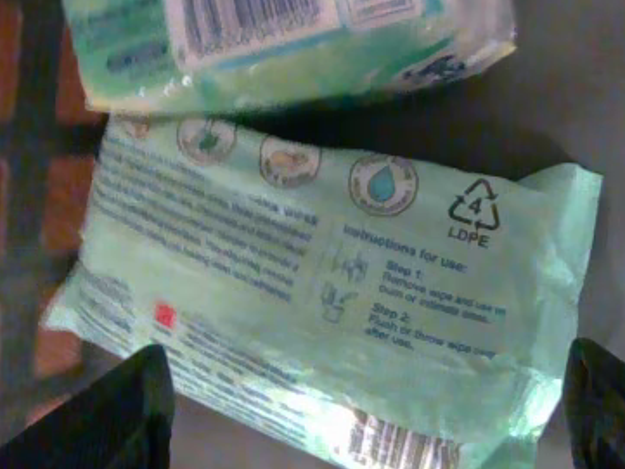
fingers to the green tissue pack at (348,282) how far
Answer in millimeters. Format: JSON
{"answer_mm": 18}
